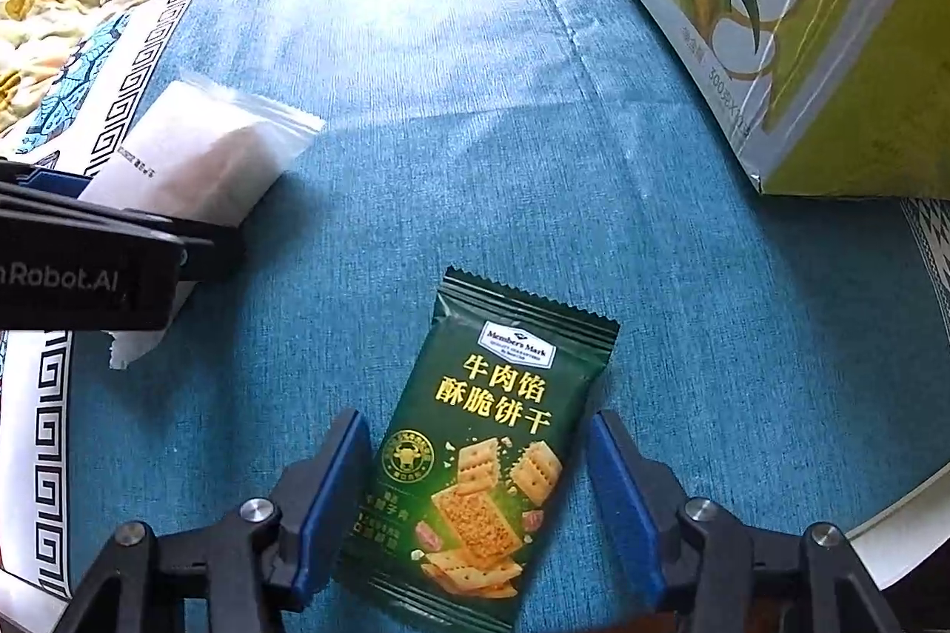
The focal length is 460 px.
The small green packet at (475, 451) less wide than 2 cm?
no
